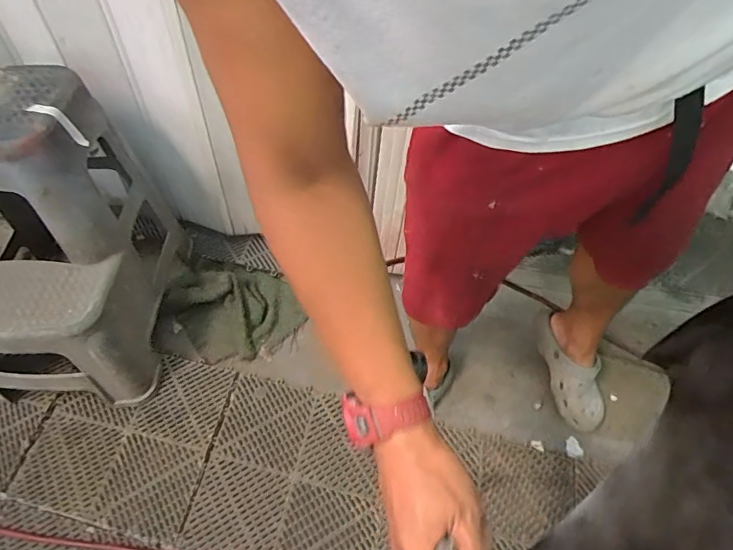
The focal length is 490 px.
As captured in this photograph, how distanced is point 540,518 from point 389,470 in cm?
83.9

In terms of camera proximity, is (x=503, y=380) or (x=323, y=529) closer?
(x=323, y=529)

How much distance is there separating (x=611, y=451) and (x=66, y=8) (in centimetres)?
149.3

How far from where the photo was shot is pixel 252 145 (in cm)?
35.3

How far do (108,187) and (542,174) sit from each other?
106.8cm

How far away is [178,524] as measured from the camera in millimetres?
978

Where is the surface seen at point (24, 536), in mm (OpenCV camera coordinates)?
(-707, 542, 939)

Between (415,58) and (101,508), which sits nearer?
(415,58)

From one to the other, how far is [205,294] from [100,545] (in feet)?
1.953

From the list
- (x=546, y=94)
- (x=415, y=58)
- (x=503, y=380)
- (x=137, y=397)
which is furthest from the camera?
(x=503, y=380)

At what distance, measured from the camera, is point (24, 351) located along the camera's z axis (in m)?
0.904

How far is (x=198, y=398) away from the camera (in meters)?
1.129

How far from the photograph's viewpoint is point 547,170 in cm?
56.3

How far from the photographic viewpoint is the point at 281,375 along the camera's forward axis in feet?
3.893

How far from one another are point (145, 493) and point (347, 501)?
43.2 centimetres

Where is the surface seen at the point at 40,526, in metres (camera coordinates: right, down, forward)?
(-0.678, 0.524, 0.948)

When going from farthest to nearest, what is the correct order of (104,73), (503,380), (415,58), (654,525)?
(503,380), (104,73), (654,525), (415,58)

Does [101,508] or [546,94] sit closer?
[546,94]

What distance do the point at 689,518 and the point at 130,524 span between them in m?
0.971

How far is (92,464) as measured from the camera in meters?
1.024

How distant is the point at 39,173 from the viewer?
808mm

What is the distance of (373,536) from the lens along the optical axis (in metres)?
1.012

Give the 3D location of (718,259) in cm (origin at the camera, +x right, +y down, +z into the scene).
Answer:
(98.1, -4.3, 147.0)
